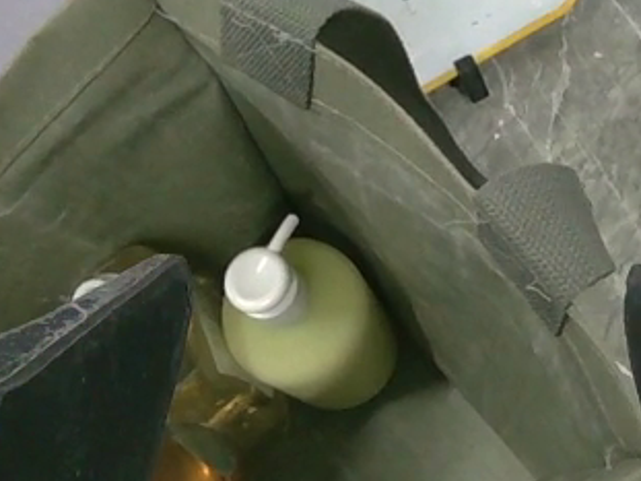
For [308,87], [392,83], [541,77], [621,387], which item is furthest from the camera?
[541,77]

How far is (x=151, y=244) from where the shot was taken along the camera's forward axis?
0.433 metres

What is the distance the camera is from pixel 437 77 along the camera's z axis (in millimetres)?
536

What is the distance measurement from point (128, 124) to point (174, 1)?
73mm

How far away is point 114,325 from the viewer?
0.121 metres

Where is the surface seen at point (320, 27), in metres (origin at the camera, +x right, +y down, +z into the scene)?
(0.000, -0.066, 0.248)

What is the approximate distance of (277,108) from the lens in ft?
0.964

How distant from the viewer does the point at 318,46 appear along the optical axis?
24.9cm

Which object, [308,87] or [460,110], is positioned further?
[460,110]

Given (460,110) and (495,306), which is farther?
(460,110)

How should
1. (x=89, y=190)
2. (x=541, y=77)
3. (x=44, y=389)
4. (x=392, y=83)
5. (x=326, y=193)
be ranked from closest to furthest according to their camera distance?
(x=44, y=389) → (x=392, y=83) → (x=89, y=190) → (x=326, y=193) → (x=541, y=77)

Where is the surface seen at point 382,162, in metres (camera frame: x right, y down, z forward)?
(0.021, -0.026, 0.268)

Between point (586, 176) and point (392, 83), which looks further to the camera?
point (586, 176)

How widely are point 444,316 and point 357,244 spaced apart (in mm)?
72

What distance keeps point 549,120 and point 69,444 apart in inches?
18.92

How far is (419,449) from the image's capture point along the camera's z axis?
1.597ft

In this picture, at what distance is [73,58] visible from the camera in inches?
11.38

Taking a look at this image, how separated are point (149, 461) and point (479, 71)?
441 mm

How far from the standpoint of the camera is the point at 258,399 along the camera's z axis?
475 millimetres

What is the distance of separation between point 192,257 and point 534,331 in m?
0.239

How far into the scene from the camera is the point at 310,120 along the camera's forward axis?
11.09 inches

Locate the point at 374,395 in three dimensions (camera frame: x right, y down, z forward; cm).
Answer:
(3.4, 9.4, 50.3)

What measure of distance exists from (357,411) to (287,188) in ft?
0.490
